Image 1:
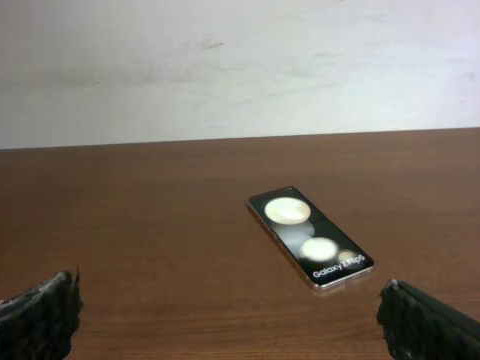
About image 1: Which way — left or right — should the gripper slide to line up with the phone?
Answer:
Right.
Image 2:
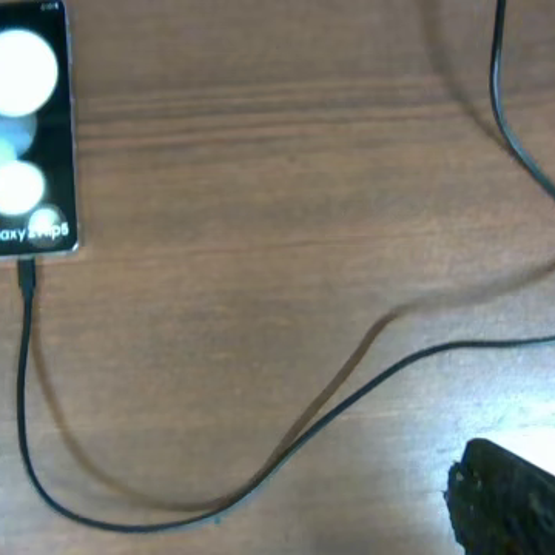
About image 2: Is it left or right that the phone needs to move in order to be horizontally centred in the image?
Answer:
Right.
